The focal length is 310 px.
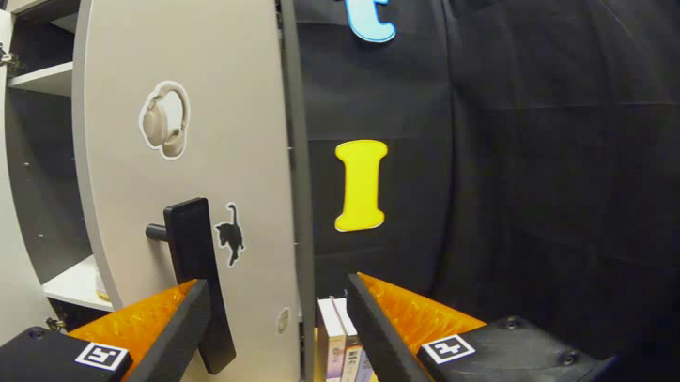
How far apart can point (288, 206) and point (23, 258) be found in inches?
18.79

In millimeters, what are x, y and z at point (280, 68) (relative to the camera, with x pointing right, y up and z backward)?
(-66, 161, -320)

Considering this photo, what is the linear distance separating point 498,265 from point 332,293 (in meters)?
0.562

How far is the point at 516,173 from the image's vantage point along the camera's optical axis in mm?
782

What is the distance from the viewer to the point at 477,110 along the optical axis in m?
0.865

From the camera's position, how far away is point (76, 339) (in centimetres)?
5.9

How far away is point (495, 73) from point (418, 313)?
91.4 cm

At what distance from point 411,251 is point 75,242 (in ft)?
3.266

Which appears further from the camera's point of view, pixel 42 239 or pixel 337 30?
pixel 337 30

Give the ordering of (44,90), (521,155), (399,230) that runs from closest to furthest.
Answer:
(44,90)
(521,155)
(399,230)

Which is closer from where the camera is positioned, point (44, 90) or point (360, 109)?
point (44, 90)

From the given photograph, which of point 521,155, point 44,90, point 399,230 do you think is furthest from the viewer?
point 399,230

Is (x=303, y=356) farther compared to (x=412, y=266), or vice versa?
(x=412, y=266)

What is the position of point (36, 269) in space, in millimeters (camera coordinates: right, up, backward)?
(-521, -203, -318)

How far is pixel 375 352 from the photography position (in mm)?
104

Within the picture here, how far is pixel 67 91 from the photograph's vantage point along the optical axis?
384 millimetres

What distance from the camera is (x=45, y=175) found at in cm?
36.9

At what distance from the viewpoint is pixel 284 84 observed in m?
0.326

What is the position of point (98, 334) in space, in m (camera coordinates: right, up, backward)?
(-0.080, -0.066, -0.071)

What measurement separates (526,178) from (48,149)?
45.84 inches

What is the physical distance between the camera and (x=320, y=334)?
570mm

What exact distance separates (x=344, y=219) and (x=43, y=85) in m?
0.880

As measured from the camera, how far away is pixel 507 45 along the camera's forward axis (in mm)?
704
